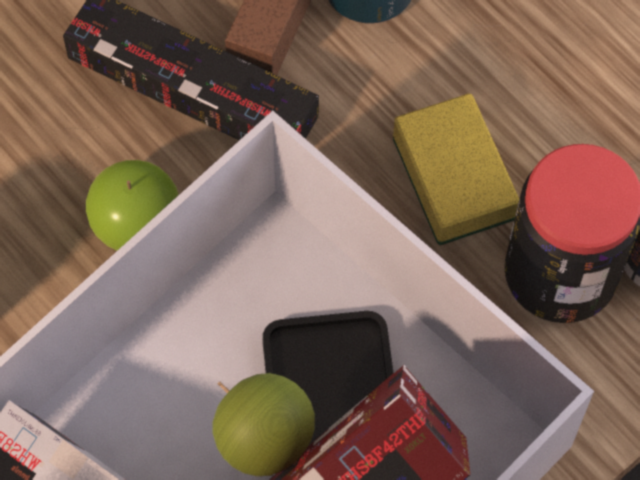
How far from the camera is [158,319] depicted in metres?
1.437

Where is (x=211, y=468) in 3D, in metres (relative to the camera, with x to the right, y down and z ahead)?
(-0.078, 0.163, 1.391)

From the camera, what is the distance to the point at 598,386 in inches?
55.95

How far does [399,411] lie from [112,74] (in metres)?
0.460

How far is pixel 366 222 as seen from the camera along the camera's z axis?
4.515ft

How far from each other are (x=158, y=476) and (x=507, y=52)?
0.436 metres

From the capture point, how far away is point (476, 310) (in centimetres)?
133.5

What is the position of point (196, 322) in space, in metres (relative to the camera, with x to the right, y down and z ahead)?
(-0.091, 0.061, 1.436)

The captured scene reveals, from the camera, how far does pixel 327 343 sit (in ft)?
4.681

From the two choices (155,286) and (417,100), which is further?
(417,100)

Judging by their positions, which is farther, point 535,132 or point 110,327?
point 535,132

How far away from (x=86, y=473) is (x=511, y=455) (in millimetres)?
311

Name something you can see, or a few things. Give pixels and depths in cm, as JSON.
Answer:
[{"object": "sponge", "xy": [455, 169], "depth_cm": 145.2}, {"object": "box", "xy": [184, 70], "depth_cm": 148.2}]

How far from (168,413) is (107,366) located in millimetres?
58

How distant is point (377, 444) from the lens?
3.856ft

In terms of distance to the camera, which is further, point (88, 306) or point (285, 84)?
point (285, 84)

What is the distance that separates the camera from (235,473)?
139.0 cm

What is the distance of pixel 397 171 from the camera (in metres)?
1.490
